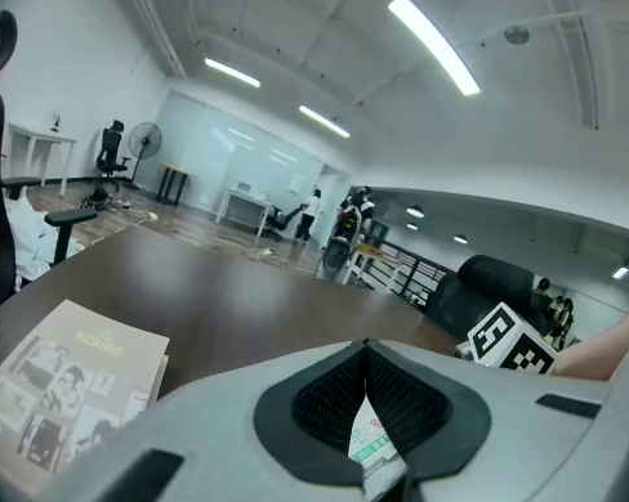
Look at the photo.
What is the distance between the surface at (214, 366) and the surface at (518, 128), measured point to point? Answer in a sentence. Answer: distance from the surface at (214, 366) to the surface at (518, 128) is roughly 12.1 feet
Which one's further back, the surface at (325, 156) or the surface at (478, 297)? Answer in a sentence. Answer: Out of the surface at (325, 156) and the surface at (478, 297), the one further from the camera is the surface at (325, 156).
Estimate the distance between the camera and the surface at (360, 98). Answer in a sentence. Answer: The surface at (360, 98) appears at a camera distance of 11.4 feet.
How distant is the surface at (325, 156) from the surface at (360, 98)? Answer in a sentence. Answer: The surface at (360, 98) and the surface at (325, 156) sit about 6.0 feet from each other.
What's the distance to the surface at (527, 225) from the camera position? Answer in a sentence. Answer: The surface at (527, 225) appears at a camera distance of 10.2 feet.
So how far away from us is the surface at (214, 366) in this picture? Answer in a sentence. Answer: The estimated depth of the surface at (214, 366) from the camera is 0.9 feet.
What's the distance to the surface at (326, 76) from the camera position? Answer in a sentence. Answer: From the lens, the surface at (326, 76) is about 10.8 feet away.
